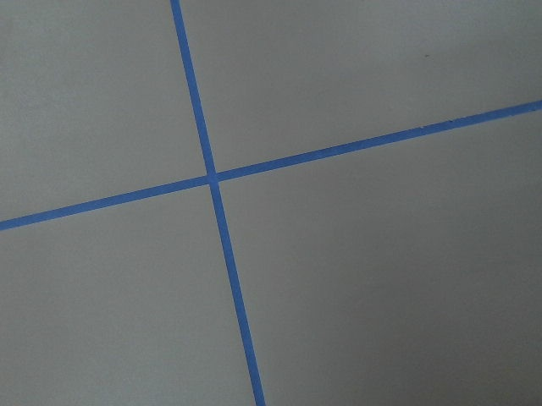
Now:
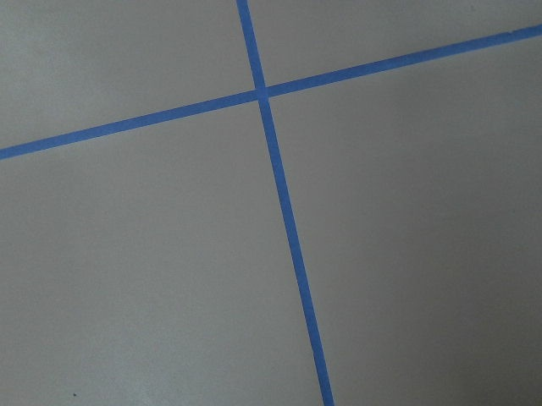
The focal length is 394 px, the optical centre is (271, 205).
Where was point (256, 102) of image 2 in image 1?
[207, 186]
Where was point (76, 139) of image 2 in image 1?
[50, 216]
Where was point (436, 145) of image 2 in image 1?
[362, 222]
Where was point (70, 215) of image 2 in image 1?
[42, 284]
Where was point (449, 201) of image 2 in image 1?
[375, 272]
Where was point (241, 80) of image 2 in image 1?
[194, 168]
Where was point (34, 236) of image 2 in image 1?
[8, 303]
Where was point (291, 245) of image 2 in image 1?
[238, 311]
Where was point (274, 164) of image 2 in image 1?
[223, 239]
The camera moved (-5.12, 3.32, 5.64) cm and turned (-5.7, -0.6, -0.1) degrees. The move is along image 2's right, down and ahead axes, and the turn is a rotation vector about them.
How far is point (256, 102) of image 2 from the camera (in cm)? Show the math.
Same point in image 1: (207, 186)
Lens distortion: small
Corrected for the turn = (207, 186) rotated by (5.7, 0.6, 0.1) degrees = (211, 146)
Shift in x = 211 - 256 = -45 px
Pixels from centre = 211 - 271 = -60 px
Depth = (focal length × move right - pixels from centre × move ahead) / shift = (394 × (-5.12) - (-60) × 5.64) / (-45) = (-2017.28 - (-338.4)) / (-45) = -1678.88 / (-45) = 37.3 cm
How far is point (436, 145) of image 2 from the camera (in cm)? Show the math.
Same point in image 1: (362, 222)
Lens distortion: small
Corrected for the turn = (362, 222) rotated by (5.7, 0.6, 0.1) degrees = (366, 183)
Shift in x = 366 - 436 = -70 px
Pixels from centre = 366 - 271 = 95 px
Depth = (focal length × move right - pixels from centre × move ahead) / shift = (394 × (-5.12) - 95 × 5.64) / (-70) = (-2017.28 - 535.8) / (-70) = -2553.08 / (-70) = 36.5 cm
